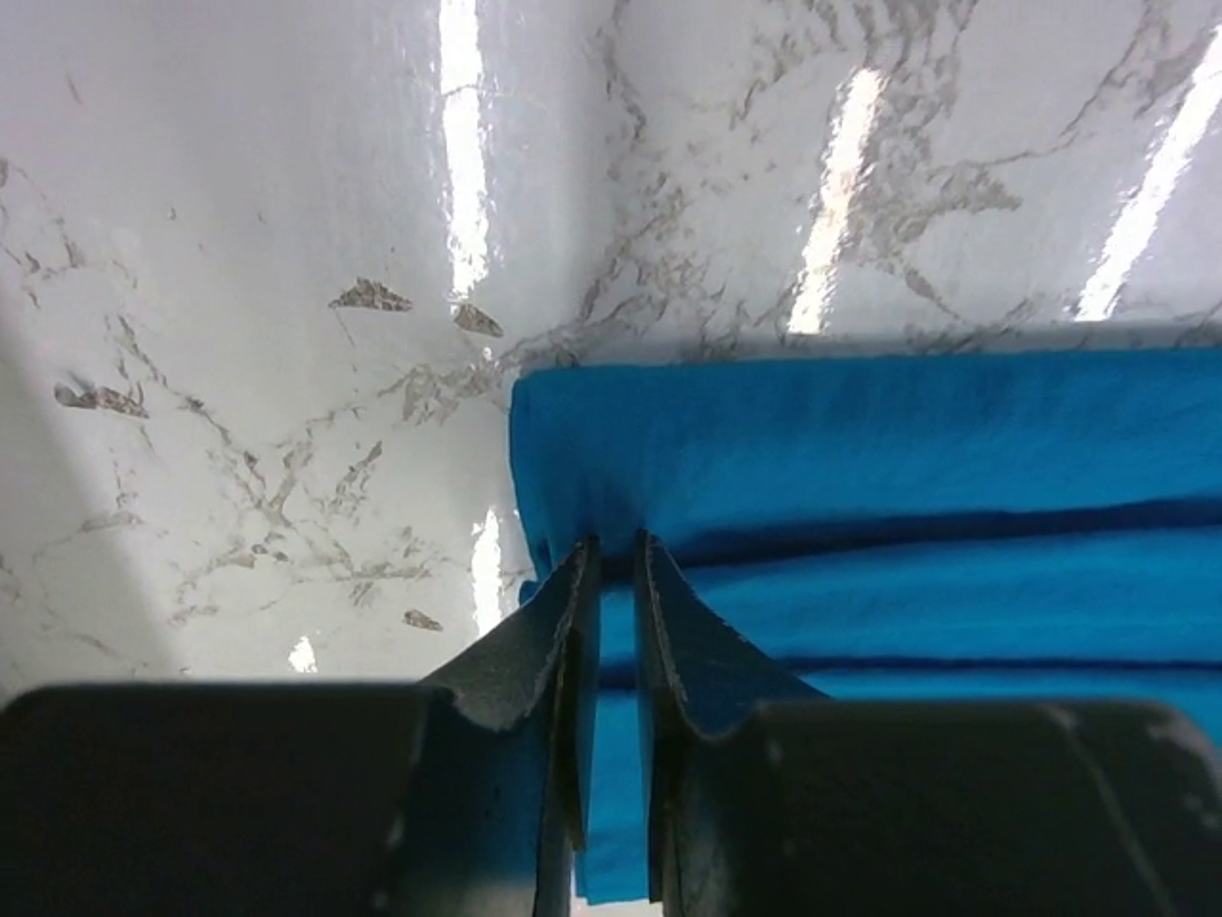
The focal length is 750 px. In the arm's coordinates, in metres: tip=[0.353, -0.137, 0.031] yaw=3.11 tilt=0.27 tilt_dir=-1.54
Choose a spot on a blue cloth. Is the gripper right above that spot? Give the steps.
Blue cloth: at (1007, 511)
Going straight down, the gripper lands at: (614, 535)
Error right in the image ≈ 0.082 m
Error up in the image ≈ 0.004 m
Image right, in the arm's axes = (cos(yaw), sin(yaw)) = (cos(3.11), sin(3.11)) = (-1.000, 0.032)
Image up, in the arm's axes = (-sin(yaw), cos(yaw)) = (-0.032, -1.000)
Move = error right · image right + error up · image up = 0.082 · (-1.000, 0.032) + 0.004 · (-0.032, -1.000) = (-0.082, -0.001) m
New position = tip + move = (0.353, -0.137) + (-0.082, -0.001) = (0.271, -0.138) m
Distance to move = √((-0.082)² + (-0.001)²) = 0.082 m
Lined up (within 0.02 m)? 0.082 ≥ 0.02, so no
